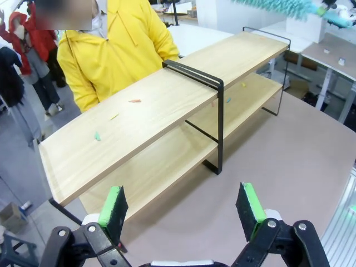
Please determine how far apart pixel x=163, y=132 and the shelves at x=167, y=111 are. Use inches. Around 2.1 inches
Which is nearer to us in this shot, pixel x=42, y=82 or the shelves at x=167, y=111? The shelves at x=167, y=111
From the camera, how far is pixel x=310, y=73? Use inches. Around 84.5 inches
Distance of pixel x=313, y=31 from the lens? Use inches. Around 57.0 inches
